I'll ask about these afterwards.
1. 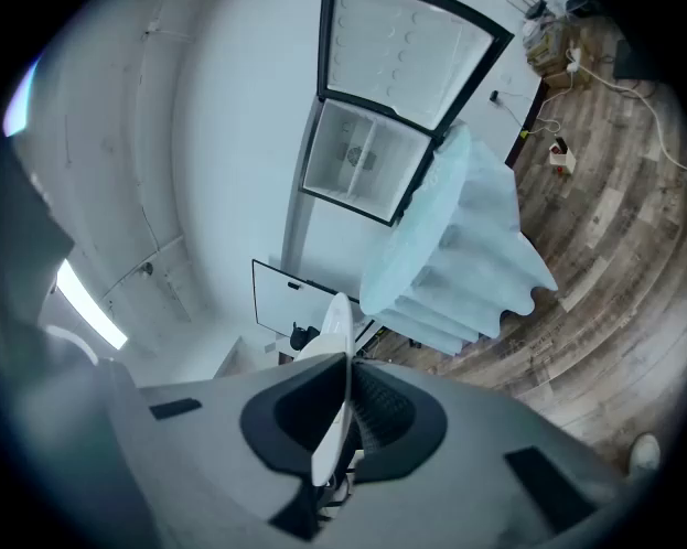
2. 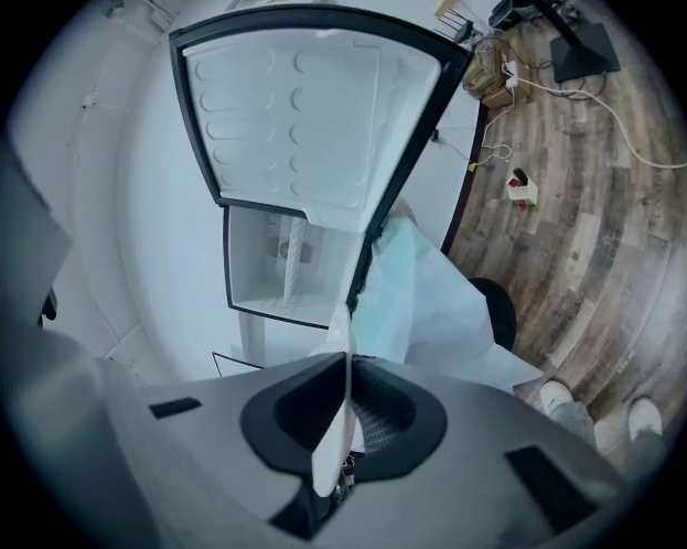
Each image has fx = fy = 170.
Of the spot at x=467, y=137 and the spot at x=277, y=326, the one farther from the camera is the spot at x=277, y=326.
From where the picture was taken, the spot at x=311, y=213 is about 34.9cm away.
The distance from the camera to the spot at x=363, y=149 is 23.5cm.
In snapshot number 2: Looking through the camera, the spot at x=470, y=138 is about 74.7cm away.
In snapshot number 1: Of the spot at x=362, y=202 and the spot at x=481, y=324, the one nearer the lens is the spot at x=481, y=324.
